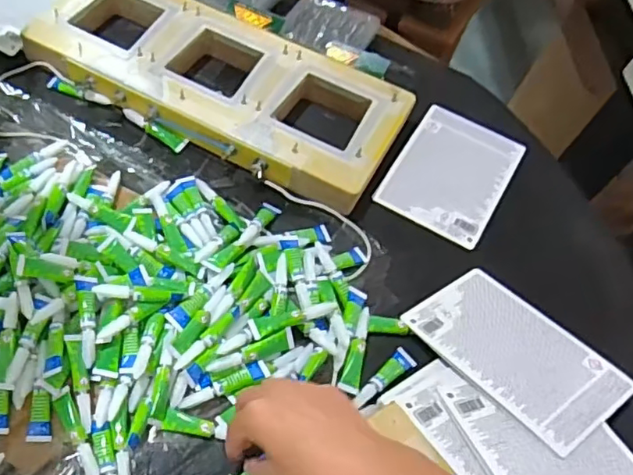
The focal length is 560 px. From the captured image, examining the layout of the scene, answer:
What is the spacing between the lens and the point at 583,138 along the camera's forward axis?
1.02m

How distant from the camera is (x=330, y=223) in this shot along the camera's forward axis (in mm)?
600

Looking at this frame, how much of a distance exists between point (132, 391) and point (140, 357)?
0.101 feet

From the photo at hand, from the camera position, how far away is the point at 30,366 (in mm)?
422

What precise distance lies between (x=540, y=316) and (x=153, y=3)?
1.814 ft

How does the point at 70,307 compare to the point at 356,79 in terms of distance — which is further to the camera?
the point at 356,79

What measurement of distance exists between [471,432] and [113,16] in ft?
2.09

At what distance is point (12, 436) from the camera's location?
401mm

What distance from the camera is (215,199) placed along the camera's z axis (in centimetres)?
57.3

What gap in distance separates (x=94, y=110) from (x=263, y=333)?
33.8cm

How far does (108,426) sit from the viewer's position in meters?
0.41

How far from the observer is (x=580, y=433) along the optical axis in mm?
484

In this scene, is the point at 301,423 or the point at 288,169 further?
the point at 288,169

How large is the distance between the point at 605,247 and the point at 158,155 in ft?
1.52

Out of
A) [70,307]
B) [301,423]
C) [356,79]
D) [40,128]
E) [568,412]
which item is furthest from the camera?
[356,79]

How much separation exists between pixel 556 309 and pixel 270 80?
38.7 cm

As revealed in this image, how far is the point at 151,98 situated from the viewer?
1.976 feet

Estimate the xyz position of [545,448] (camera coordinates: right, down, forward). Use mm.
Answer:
(176, 169, 471)

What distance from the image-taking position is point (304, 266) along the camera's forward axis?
53.9 centimetres

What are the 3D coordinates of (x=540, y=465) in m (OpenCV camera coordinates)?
(0.169, 0.179, 0.459)

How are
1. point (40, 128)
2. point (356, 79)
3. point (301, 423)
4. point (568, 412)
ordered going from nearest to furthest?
point (301, 423) < point (568, 412) < point (40, 128) < point (356, 79)

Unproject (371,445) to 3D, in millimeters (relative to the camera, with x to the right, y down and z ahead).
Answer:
(32, 127, 338)

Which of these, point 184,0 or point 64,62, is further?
point 184,0
